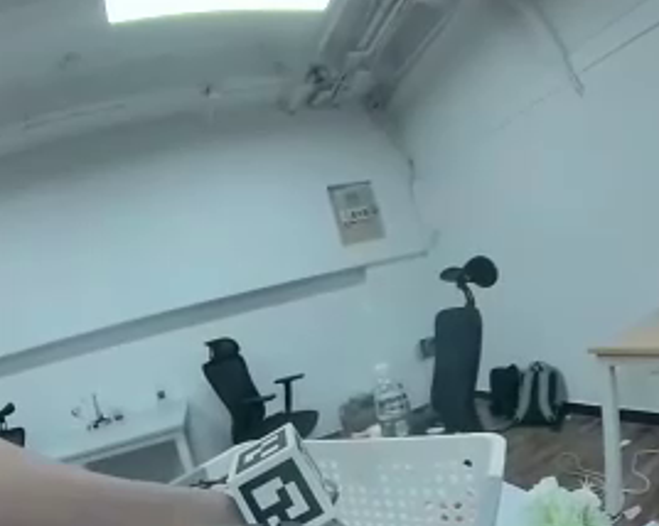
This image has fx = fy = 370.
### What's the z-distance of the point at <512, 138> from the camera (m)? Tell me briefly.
The z-distance from the camera to the point at <512, 138> is 2.63 m.

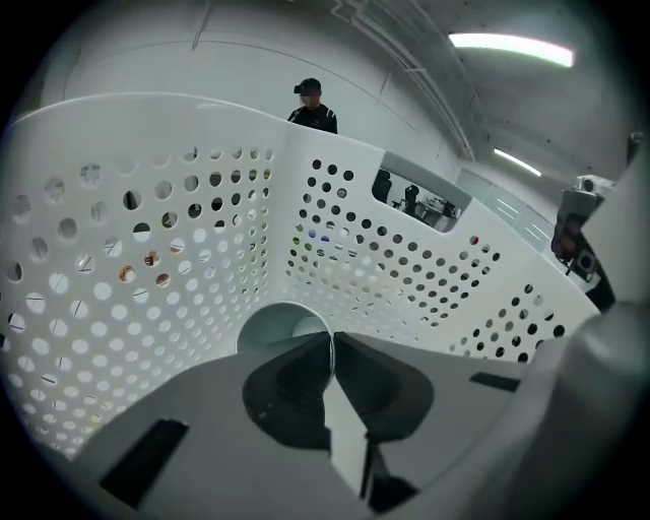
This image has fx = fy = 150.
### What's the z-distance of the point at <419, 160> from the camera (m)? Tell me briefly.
The z-distance from the camera to the point at <419, 160> is 2.89 m.

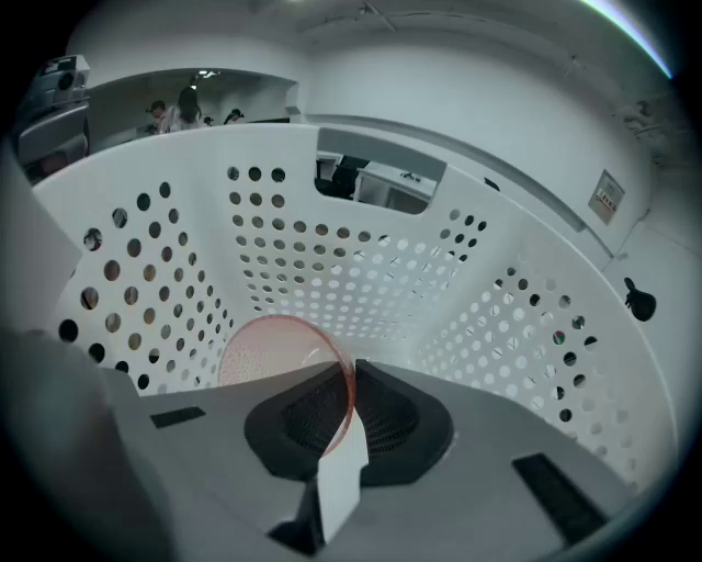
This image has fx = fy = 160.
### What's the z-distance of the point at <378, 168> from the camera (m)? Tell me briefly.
The z-distance from the camera to the point at <378, 168> is 2.28 m.

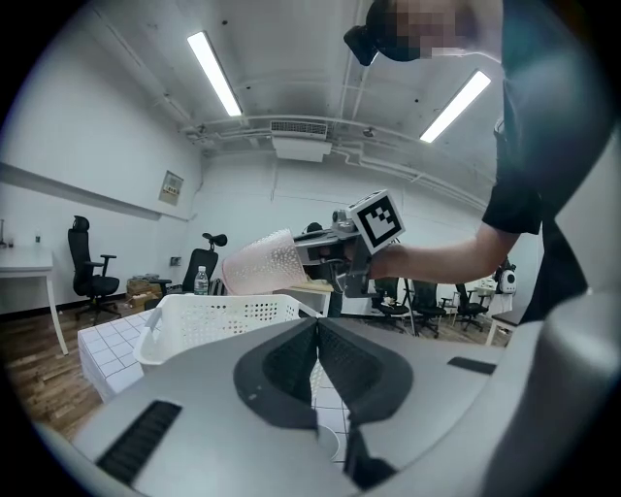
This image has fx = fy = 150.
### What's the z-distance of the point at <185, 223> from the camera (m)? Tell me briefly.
The z-distance from the camera to the point at <185, 223> is 2.51 m.

